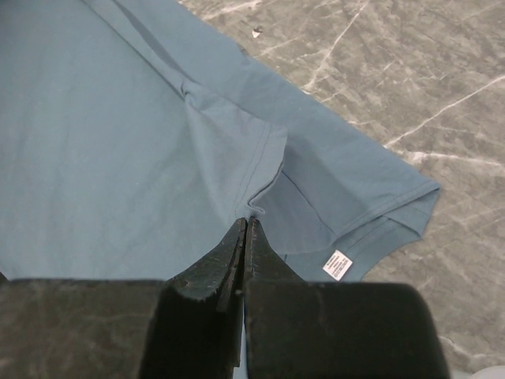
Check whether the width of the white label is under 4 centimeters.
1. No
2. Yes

2

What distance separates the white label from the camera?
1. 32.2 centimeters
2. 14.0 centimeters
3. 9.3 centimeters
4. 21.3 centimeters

1

